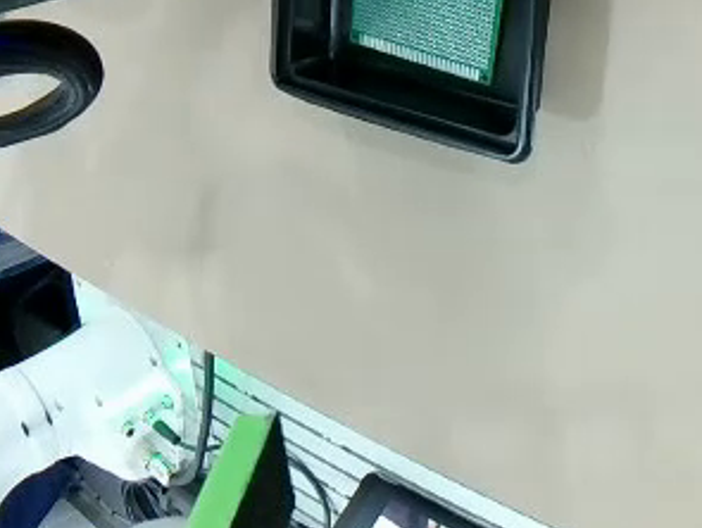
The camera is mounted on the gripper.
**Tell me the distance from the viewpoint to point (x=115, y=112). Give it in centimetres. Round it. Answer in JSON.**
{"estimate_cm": 57}

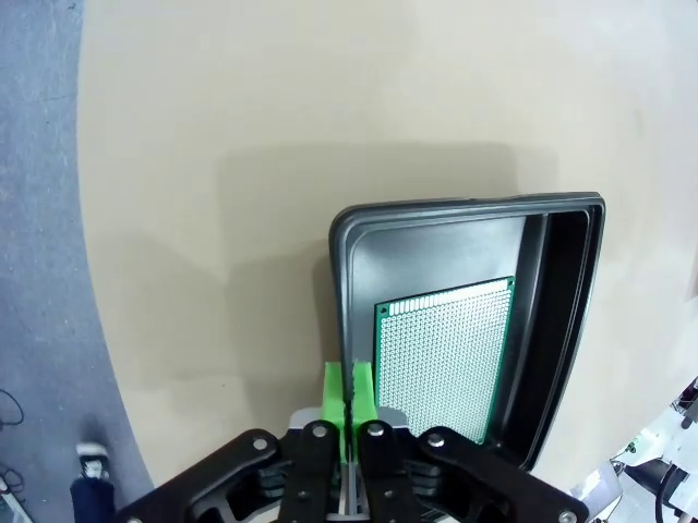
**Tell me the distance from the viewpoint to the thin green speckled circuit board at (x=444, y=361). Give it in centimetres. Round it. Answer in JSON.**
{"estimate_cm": 19}

